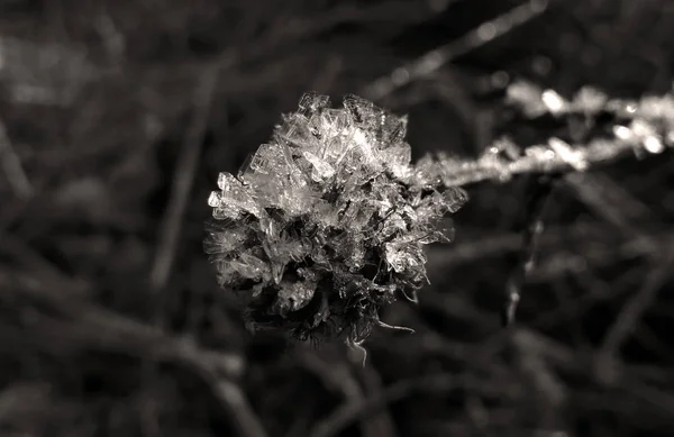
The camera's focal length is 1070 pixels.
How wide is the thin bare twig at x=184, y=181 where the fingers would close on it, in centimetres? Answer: 0.2 cm.
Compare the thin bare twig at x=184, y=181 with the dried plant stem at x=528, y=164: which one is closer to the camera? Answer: The dried plant stem.
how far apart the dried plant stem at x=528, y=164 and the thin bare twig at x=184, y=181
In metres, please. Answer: 0.066 m.
